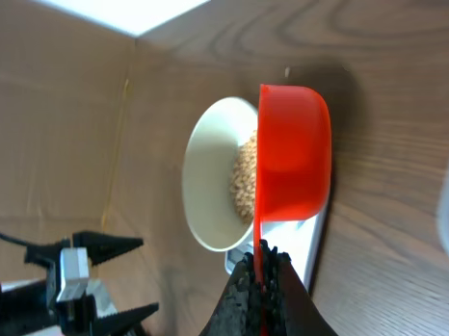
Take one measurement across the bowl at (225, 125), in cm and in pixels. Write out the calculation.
Real span ~ 16.9 cm
Opposite edges: (214, 250), (221, 99)
Span in the image = sqrt((221 - 214)**2 + (250 - 99)**2) = 151 px
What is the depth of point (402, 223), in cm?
28.5
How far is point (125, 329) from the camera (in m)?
0.37
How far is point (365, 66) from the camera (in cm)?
33.1
